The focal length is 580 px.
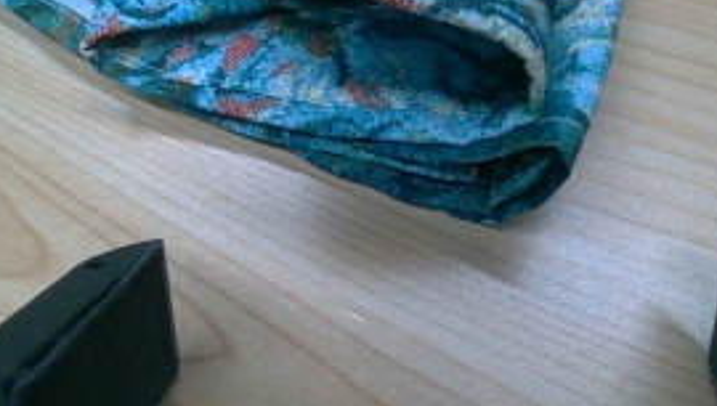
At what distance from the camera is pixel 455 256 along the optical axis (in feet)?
0.349

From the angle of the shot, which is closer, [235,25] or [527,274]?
[527,274]

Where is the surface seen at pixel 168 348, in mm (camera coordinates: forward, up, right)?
(94, -24, -31)

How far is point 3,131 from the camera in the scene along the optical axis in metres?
0.126

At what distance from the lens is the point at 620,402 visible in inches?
3.65

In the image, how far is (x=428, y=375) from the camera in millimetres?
96

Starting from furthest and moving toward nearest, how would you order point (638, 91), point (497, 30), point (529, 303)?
point (638, 91), point (529, 303), point (497, 30)

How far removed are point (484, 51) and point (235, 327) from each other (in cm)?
6.6

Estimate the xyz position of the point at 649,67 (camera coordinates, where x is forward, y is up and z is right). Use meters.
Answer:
(0.126, 0.030, 0.065)

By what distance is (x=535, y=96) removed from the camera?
87mm

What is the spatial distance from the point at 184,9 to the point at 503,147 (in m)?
0.072

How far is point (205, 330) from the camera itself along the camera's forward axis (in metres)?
0.102

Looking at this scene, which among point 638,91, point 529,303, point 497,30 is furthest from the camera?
point 638,91

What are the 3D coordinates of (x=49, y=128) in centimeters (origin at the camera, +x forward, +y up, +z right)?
(12.6, 1.6, -6.6)

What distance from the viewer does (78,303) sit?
6.7 centimetres

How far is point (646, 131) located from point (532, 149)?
1.51 inches

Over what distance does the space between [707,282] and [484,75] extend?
0.055m

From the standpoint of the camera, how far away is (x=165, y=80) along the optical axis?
120mm

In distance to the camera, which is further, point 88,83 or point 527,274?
point 88,83

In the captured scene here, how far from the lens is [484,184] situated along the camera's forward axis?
10.3cm

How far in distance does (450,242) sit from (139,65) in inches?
2.83

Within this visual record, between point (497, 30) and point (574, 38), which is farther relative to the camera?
point (574, 38)

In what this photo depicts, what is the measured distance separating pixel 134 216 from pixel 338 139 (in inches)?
1.68
